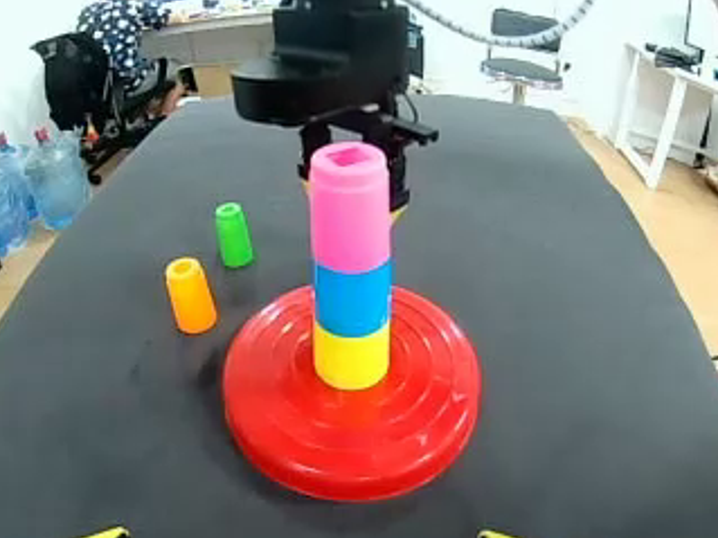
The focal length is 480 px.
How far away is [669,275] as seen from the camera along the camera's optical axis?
1.456 ft

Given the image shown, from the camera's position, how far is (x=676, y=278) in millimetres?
1501

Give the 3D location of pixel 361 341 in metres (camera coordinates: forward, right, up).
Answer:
(0.261, 0.001, -0.040)

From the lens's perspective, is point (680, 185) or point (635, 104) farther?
point (635, 104)

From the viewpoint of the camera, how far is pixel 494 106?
80.8 cm

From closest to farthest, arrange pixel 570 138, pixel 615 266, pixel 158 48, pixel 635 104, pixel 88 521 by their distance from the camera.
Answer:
pixel 88 521
pixel 615 266
pixel 570 138
pixel 158 48
pixel 635 104

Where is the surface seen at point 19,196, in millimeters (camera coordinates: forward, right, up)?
(1687, -1455, 396)

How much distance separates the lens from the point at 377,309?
253mm

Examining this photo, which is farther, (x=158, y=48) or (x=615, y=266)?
(x=158, y=48)

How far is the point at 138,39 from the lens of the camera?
6.001 ft

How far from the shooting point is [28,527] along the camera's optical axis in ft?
0.69

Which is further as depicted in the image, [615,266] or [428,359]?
[615,266]

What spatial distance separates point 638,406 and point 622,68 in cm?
278.7

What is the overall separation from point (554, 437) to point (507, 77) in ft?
5.61

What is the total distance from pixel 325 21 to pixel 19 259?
1.95 meters

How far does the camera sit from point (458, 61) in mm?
2742

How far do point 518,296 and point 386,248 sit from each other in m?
0.20

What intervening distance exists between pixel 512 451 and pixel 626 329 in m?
0.18

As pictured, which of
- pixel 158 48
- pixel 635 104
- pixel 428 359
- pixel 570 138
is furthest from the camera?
pixel 635 104

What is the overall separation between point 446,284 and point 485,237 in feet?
0.30

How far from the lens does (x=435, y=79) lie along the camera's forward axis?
9.302 ft

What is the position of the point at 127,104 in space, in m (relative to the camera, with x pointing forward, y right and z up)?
(1.909, -1.017, 0.804)

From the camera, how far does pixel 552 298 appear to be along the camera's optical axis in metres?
0.40
